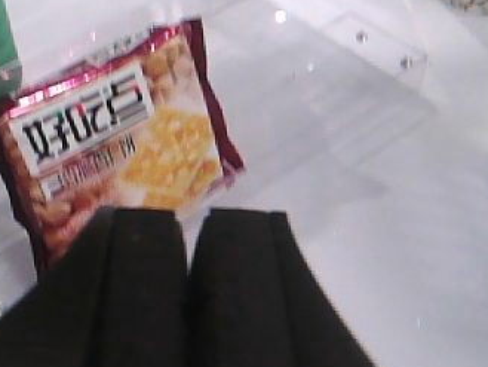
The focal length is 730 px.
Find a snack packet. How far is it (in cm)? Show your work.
Pixel: (123, 128)
Opposite edges: (9, 193), (215, 98)
Apparent size = sqrt((215 - 9)^2 + (193 - 98)^2) = 227 px
Physical size ≈ 13.3 cm
Distance = focal length * physical size / apparent size = 730 * 13.3 / 227 = 42.8 cm
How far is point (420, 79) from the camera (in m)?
0.56
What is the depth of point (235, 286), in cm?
9.2
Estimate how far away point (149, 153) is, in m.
0.42
